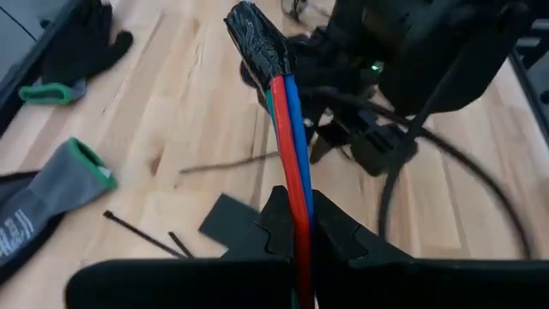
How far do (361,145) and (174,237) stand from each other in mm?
219

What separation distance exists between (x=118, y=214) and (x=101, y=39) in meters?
0.300

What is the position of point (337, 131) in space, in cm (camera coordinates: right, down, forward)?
(5.6, -2.4, 25.8)

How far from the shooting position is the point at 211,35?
18.26 inches

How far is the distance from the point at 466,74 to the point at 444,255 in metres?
0.222

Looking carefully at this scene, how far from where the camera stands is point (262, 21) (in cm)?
10.0

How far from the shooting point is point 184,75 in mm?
419

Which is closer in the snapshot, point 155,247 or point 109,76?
point 155,247

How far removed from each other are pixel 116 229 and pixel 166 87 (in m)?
0.211

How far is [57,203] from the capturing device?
306 millimetres

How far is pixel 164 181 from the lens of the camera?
0.335 meters

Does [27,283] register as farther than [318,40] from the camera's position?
Yes

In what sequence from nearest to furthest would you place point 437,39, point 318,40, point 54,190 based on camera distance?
point 437,39 < point 318,40 < point 54,190

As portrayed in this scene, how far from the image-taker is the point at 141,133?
36.9cm

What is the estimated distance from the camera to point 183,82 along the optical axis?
16.23 inches

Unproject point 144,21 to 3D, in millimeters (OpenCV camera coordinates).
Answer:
(-231, -237, 482)

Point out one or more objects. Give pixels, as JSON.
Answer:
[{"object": "cables", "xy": [287, 129]}]

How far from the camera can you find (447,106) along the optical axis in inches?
6.38
